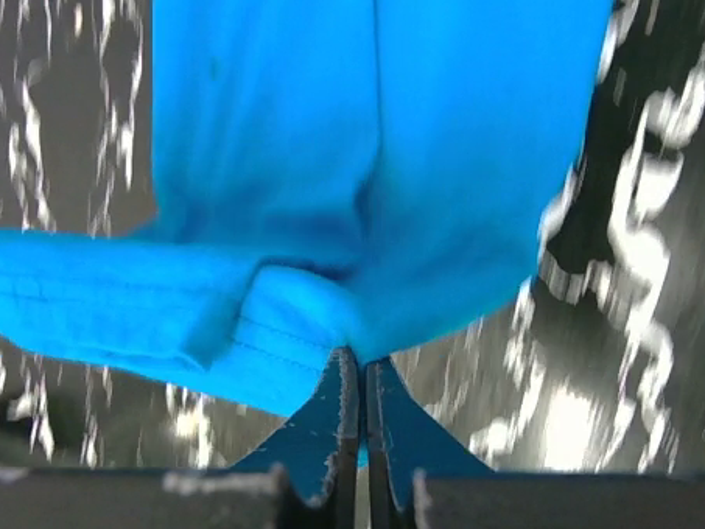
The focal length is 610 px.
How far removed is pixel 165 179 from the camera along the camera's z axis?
1.065 ft

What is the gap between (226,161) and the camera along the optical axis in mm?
313

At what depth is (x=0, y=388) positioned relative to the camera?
1.282 feet

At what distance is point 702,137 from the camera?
9.34 inches

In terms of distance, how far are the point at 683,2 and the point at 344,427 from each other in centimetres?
22.9

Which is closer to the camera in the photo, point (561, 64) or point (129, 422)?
point (561, 64)

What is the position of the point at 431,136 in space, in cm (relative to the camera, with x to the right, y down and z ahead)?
(3.6, -5.7, 27.4)

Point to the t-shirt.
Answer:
[333,296]

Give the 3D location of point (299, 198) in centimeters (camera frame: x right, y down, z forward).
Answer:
(-2.6, -3.2, 29.9)

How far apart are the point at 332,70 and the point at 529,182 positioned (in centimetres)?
10.5

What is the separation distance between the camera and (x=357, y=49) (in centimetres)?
28.1

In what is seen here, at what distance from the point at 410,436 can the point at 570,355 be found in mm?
193

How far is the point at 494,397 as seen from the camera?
0.912ft

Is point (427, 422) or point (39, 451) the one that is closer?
point (427, 422)

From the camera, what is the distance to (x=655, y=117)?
0.795ft

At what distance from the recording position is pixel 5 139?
0.365 m

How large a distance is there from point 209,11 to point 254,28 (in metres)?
0.026
